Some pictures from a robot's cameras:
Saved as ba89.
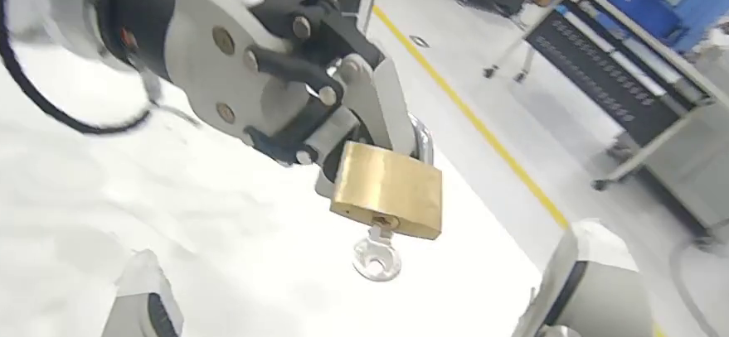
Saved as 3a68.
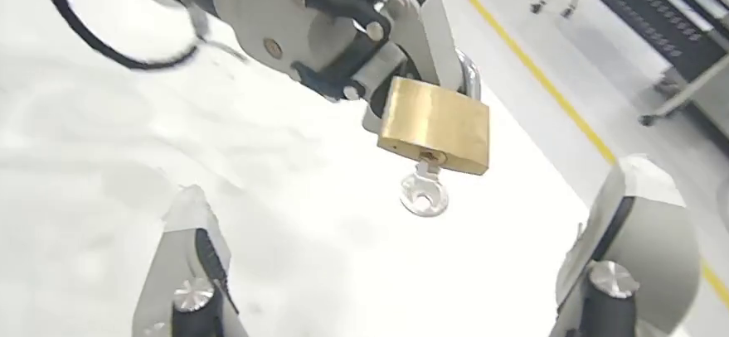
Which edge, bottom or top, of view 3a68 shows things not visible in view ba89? bottom
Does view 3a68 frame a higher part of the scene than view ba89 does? no
